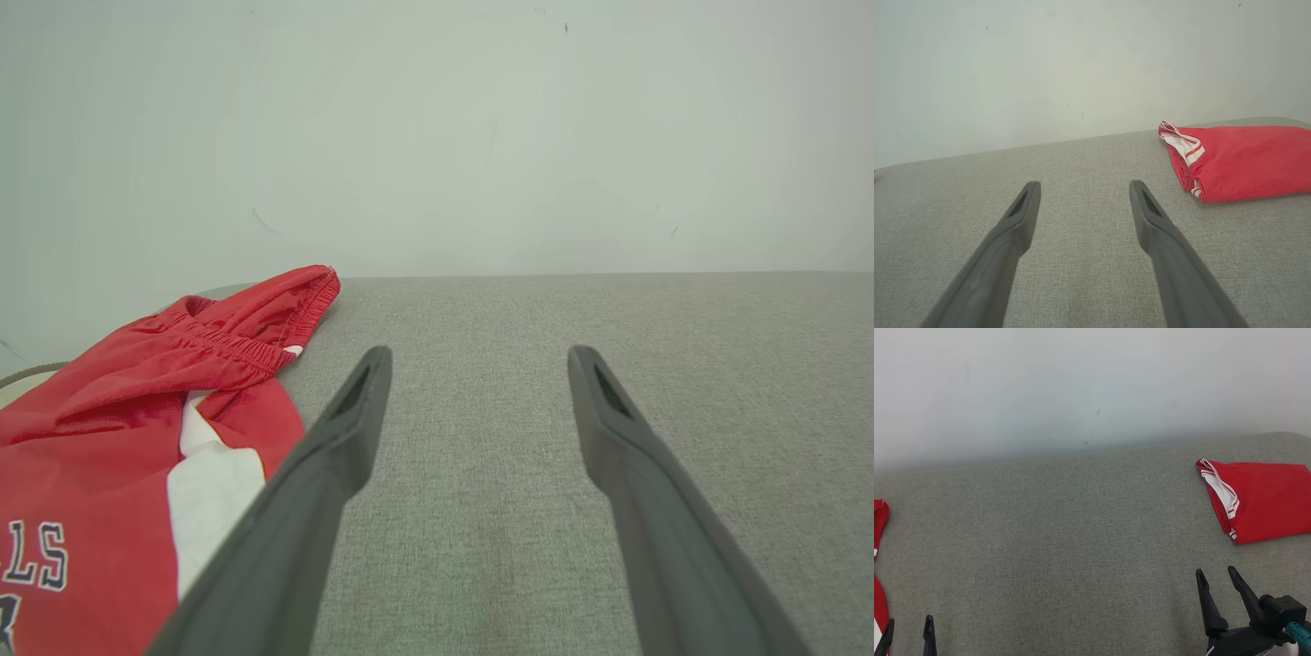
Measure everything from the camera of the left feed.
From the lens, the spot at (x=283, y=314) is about 13.1 inches away.
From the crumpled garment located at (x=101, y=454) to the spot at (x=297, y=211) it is 16.8 inches.
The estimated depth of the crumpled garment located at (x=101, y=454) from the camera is 8.1 inches.
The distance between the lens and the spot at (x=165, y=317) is 12.3 inches.
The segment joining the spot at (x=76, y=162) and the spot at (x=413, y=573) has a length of 25.6 inches.
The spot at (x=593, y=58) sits 19.4 inches from the camera.
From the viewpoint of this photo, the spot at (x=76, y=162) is 21.9 inches away.
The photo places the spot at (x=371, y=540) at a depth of 7.6 inches.
